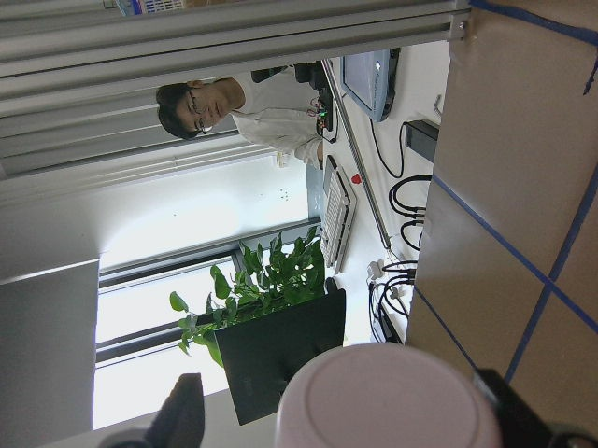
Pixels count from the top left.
Prompt: Estimate how far from the lens the surface at column 284, row 16 is. (Unit: centimeters)
Response: 42.7

Prompt: How far does the camera sit from the surface at column 407, row 212, in centimeters?
Response: 86.0

Prompt: Give me the direct distance from the surface at column 429, row 295 to the surface at column 327, row 27. (Unit: centimeters)
Response: 49.1

Prompt: The surface at column 429, row 295 vs the surface at column 370, row 200, which is nearer the lens?
Response: surface at column 429, row 295

Prompt: Would you say the surface at column 511, row 331 is behind the surface at column 488, row 20, depth-wise, from the camera's view? (Y/N)
Response: Y

Prompt: Measure the straight-line distance from the surface at column 511, row 331 to the surface at column 284, row 16. (Unit: centimeters)
Response: 46.6

Prompt: depth of the surface at column 327, row 27
(Unit: centimeters)
Response: 44.2

